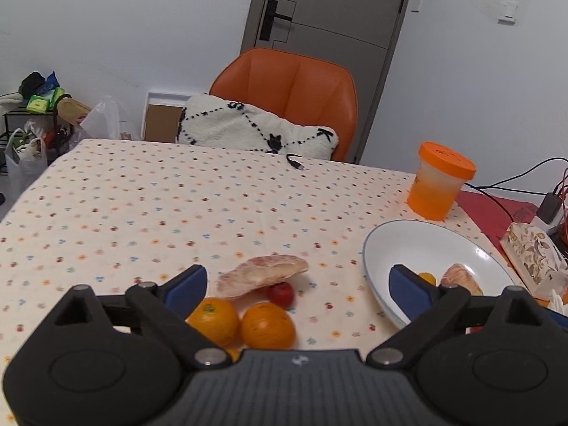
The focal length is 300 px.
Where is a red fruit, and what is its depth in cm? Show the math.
Position in the image: (280, 294)
Edges: (269, 286), (294, 300)
Span in the image = sqrt((294 - 269)^2 + (300 - 286)^2) = 29 px
Real span: about 2.4 cm
Distance = focal length * real span / span in the image = 300 * 2.4 / 29 = 24.8 cm
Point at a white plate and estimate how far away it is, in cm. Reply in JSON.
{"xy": [424, 247], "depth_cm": 34.8}
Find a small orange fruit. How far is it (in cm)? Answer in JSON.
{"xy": [267, 327], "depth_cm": 19.4}
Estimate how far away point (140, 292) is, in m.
0.086
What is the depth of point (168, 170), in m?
0.404
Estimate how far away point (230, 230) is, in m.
0.325
